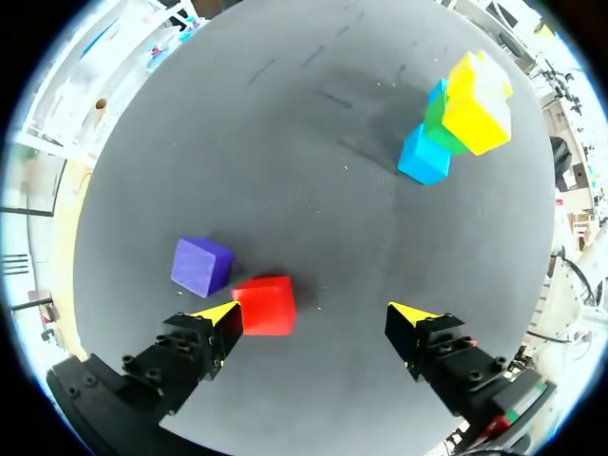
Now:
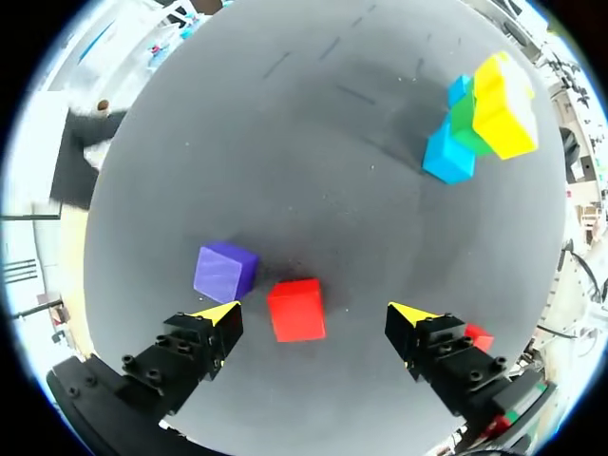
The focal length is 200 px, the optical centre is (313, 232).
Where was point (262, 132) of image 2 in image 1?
[243, 134]
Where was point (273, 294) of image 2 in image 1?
[243, 287]
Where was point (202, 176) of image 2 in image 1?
[186, 174]
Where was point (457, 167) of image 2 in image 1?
[430, 166]
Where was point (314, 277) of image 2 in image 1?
[286, 274]
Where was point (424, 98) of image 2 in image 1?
[402, 102]
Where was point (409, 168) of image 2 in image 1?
[385, 169]
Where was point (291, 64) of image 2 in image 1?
[275, 70]
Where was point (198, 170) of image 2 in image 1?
[182, 169]
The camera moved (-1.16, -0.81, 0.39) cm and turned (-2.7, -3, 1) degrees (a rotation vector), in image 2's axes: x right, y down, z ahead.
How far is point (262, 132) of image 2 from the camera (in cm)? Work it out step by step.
Match in image 1: (243, 134)
Lens distortion: too large to triangulate
Depth by eye ≈ 13.4 cm
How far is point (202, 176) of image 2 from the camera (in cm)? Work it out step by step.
Match in image 1: (186, 174)
Lens distortion: too large to triangulate
Depth by eye ≈ 13.5 cm
